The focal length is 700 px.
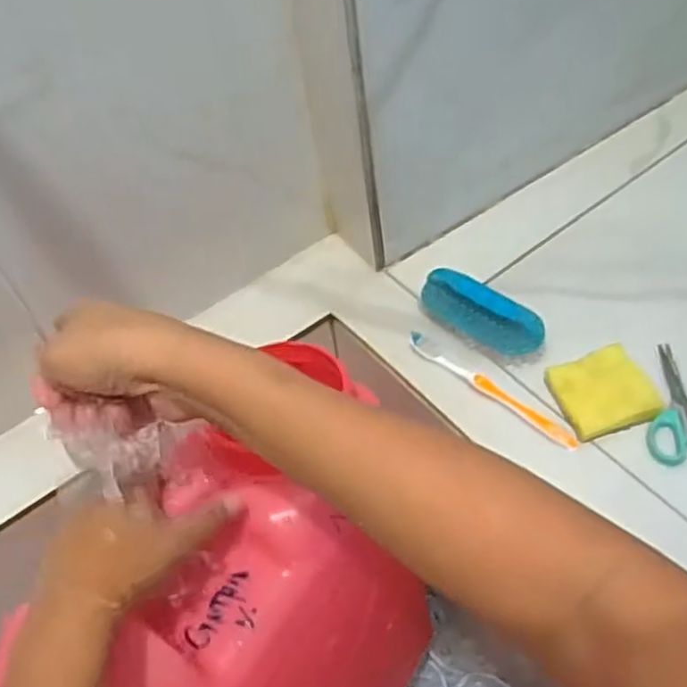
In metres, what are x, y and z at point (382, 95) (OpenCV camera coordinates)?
(0.035, -0.185, 0.602)

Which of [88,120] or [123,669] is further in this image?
[88,120]

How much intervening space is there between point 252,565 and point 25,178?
1.021 ft

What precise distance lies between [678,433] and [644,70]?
0.424 m

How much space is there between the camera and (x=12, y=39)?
0.512 meters

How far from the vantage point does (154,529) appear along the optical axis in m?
0.419

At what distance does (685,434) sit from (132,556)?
0.425 metres

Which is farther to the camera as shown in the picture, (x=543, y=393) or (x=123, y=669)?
(x=543, y=393)

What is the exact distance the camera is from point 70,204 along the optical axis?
562mm

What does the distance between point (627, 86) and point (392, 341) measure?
1.265 feet

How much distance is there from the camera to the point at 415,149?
64.1 centimetres

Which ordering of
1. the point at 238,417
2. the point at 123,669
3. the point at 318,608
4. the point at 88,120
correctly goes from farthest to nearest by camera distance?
the point at 88,120, the point at 318,608, the point at 123,669, the point at 238,417

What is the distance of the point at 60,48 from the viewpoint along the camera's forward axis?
534mm

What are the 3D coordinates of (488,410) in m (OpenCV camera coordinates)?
(0.125, 0.063, 0.587)

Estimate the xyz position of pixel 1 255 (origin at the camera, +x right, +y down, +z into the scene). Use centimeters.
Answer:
(-23.7, -5.3, 53.5)

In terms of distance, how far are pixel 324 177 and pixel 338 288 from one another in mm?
101

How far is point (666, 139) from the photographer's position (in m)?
0.802

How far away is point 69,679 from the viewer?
0.319 meters

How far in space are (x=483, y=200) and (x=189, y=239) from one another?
0.948 ft

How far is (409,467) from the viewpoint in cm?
29.6

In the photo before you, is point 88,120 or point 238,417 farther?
point 88,120

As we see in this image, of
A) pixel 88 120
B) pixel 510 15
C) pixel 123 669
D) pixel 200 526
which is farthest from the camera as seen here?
pixel 510 15

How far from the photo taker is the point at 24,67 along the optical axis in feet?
1.708
